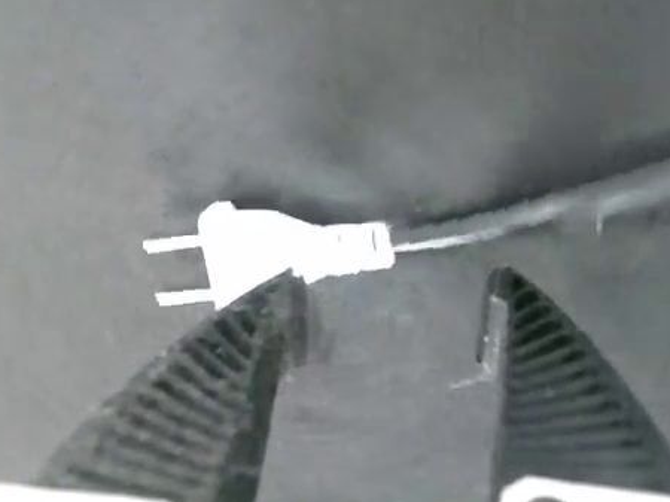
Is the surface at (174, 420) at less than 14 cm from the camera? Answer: yes
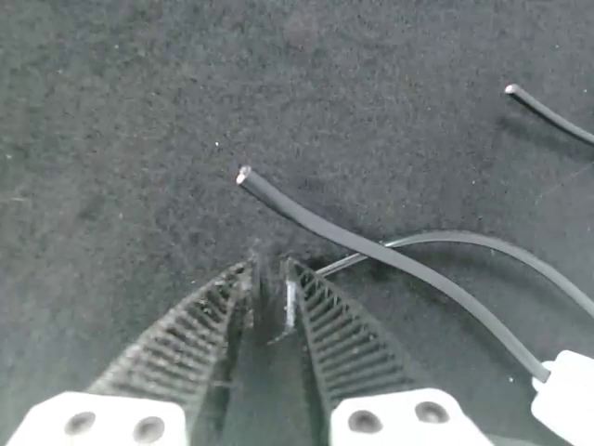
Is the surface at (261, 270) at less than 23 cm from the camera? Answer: yes
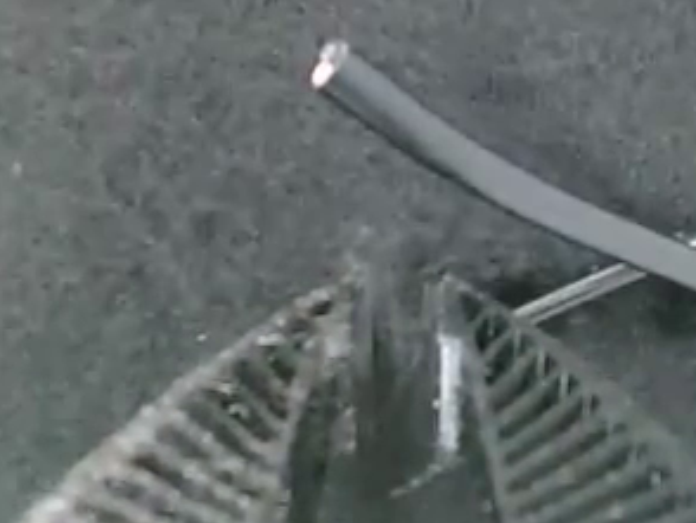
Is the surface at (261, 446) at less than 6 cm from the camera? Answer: no
